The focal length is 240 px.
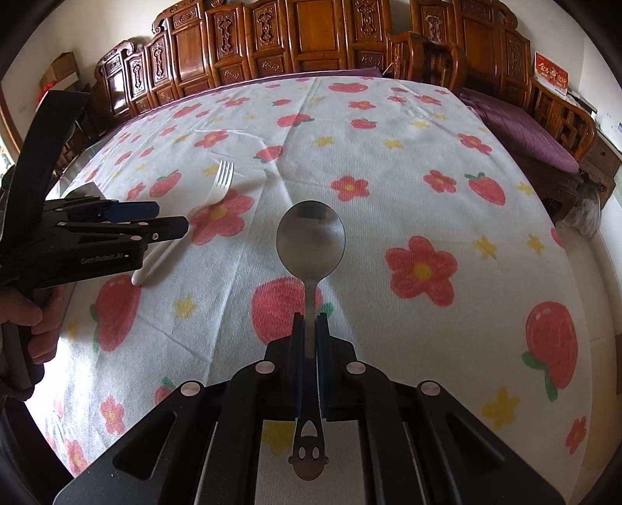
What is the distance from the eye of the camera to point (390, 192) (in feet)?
0.65

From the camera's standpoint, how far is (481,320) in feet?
0.42

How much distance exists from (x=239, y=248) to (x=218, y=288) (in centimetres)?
3.6

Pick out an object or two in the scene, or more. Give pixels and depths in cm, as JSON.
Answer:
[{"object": "white fork", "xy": [216, 190], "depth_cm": 22.5}, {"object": "spoon", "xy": [310, 241], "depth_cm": 14.4}]

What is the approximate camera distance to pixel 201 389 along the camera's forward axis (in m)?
0.07

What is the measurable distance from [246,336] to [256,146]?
0.23 m

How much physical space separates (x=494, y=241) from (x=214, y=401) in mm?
223

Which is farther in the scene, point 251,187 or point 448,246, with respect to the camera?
point 251,187

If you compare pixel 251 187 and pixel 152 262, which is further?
pixel 251 187

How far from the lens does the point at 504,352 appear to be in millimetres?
114

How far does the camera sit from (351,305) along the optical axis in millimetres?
148

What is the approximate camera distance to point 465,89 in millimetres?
663

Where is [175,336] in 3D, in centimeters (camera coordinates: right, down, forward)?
(-9.7, 5.4, 14.7)

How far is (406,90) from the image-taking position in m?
0.37

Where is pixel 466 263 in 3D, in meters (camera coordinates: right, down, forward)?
(0.119, 0.001, 0.154)

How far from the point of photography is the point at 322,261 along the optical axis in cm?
14.3

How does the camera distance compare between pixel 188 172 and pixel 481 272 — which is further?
pixel 188 172

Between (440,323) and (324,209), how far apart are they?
0.344 feet
